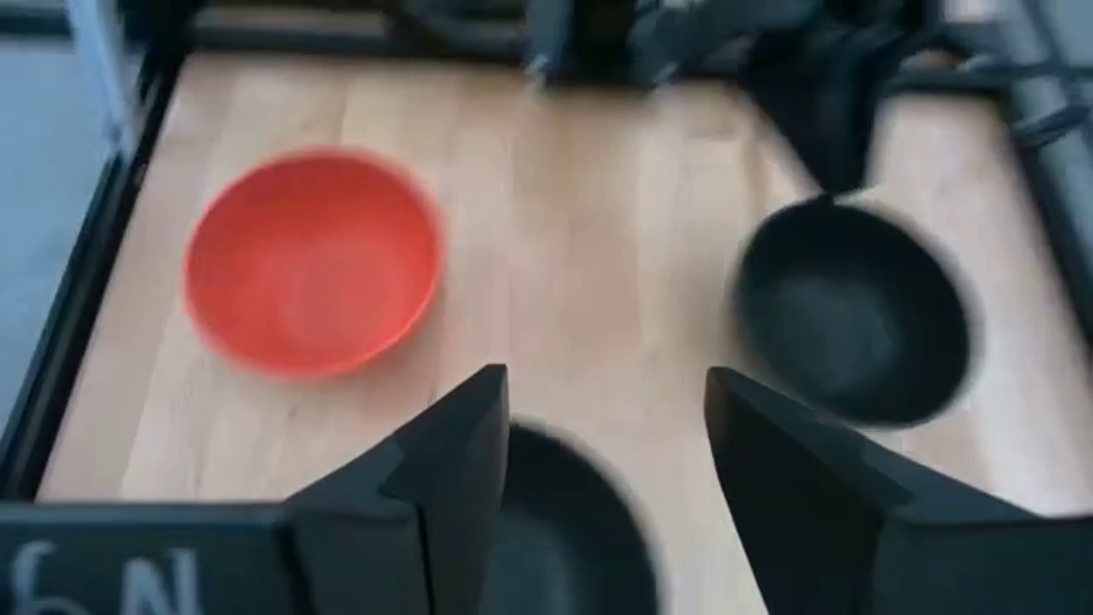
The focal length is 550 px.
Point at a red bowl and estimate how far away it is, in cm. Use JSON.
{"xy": [313, 253], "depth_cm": 37.7}
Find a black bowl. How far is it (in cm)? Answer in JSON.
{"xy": [851, 315], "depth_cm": 39.1}
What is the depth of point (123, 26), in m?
0.424
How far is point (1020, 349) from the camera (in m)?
0.413
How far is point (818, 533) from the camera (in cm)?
7.1
